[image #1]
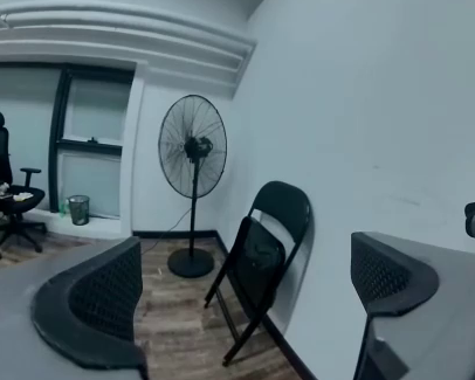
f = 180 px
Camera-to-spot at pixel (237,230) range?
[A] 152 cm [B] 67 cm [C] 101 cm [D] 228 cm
[A] 152 cm
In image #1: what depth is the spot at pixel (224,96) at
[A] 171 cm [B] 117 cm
[A] 171 cm
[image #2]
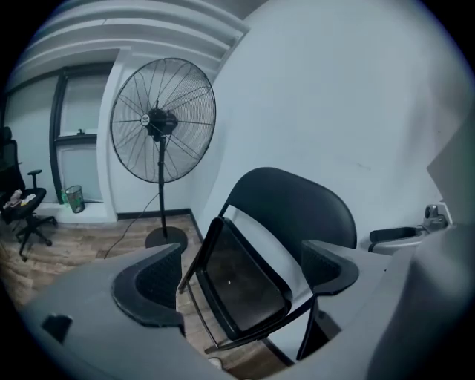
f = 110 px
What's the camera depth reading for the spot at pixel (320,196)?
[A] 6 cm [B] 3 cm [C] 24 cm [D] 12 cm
[C] 24 cm
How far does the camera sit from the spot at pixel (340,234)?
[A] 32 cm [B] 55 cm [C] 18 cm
[C] 18 cm
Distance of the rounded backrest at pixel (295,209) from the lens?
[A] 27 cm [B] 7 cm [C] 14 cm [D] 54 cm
[A] 27 cm
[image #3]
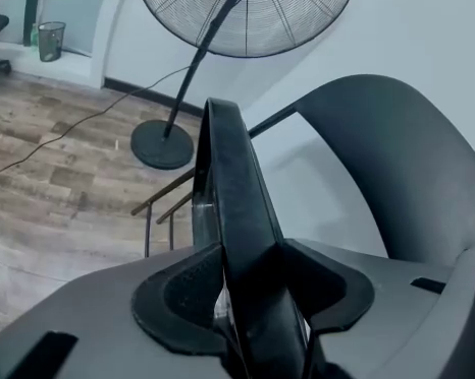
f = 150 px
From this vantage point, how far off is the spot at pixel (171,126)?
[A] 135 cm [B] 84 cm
[B] 84 cm
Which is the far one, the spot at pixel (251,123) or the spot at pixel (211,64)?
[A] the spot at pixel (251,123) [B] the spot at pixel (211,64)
[B] the spot at pixel (211,64)
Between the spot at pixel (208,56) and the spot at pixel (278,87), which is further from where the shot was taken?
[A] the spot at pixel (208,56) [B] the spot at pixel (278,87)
[A] the spot at pixel (208,56)
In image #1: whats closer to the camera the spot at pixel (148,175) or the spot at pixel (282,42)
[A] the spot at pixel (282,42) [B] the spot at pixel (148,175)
[A] the spot at pixel (282,42)
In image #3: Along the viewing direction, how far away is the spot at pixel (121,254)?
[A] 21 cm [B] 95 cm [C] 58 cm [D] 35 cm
[C] 58 cm
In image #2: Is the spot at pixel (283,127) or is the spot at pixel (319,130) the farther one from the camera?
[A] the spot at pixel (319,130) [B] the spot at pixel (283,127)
[B] the spot at pixel (283,127)
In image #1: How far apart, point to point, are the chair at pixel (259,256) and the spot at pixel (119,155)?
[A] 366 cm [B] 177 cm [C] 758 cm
[B] 177 cm
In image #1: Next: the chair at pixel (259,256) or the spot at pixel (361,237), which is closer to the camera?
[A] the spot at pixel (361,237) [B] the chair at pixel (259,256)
[A] the spot at pixel (361,237)
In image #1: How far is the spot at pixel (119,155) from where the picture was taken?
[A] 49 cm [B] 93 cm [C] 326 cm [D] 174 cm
[D] 174 cm
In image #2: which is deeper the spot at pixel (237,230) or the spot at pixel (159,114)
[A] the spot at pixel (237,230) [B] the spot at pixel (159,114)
[B] the spot at pixel (159,114)
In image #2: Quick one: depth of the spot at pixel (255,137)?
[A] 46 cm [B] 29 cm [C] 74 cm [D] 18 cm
[A] 46 cm
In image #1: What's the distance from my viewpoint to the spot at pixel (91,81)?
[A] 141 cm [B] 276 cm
[A] 141 cm
